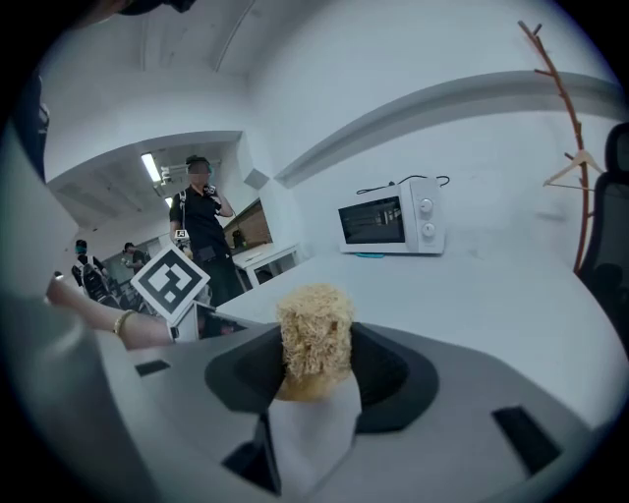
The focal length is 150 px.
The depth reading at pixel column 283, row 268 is 1.97 meters.
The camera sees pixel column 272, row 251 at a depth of 1.40 meters.
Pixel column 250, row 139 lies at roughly 1.30 meters from the camera.
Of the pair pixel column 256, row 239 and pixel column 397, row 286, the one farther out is pixel column 256, row 239.
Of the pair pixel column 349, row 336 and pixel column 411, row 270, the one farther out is pixel column 411, row 270.
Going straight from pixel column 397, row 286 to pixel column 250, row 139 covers 1.85 meters.
